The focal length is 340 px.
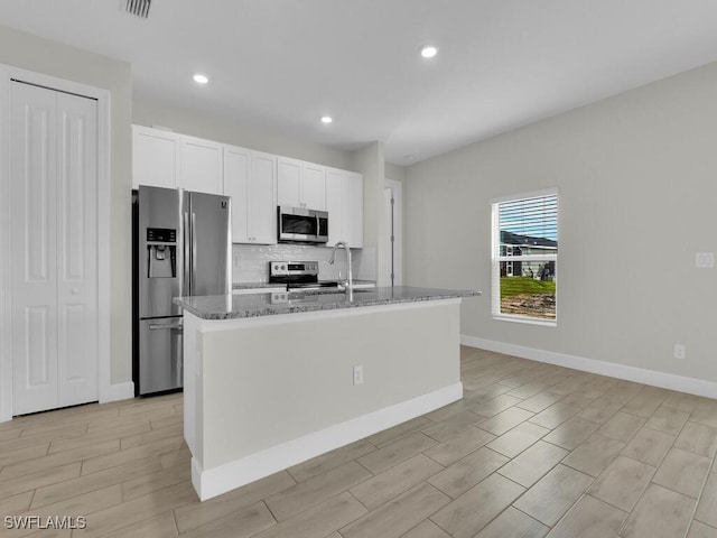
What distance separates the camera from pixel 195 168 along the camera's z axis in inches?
141

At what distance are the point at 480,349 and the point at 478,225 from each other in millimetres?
1697

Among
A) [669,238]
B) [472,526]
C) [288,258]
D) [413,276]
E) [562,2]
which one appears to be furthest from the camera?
[413,276]

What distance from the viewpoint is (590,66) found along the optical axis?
2.90m

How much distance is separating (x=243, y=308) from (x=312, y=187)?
309 centimetres

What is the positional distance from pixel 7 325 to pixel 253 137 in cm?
300

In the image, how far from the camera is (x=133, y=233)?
9.90ft

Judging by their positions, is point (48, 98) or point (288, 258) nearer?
point (48, 98)

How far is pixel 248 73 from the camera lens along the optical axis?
9.93ft

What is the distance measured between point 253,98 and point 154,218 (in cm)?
157

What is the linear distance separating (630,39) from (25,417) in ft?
17.3

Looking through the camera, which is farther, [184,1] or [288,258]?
[288,258]

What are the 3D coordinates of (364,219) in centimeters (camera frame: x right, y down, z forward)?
(9, -73, 497)

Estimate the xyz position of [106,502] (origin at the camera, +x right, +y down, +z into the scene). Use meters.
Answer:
(-1.16, 1.08, 1.57)

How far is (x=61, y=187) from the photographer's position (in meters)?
2.64

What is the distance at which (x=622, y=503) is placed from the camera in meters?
1.58

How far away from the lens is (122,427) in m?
2.34

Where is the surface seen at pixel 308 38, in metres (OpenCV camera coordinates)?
(-0.37, -1.72, 2.55)

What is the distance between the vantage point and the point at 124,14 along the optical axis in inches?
91.6

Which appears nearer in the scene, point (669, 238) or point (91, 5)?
point (91, 5)

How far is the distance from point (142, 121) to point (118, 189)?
44.1 inches

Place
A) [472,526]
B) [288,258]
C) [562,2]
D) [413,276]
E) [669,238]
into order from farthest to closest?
[413,276]
[288,258]
[669,238]
[562,2]
[472,526]

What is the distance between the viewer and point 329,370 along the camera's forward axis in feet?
6.76
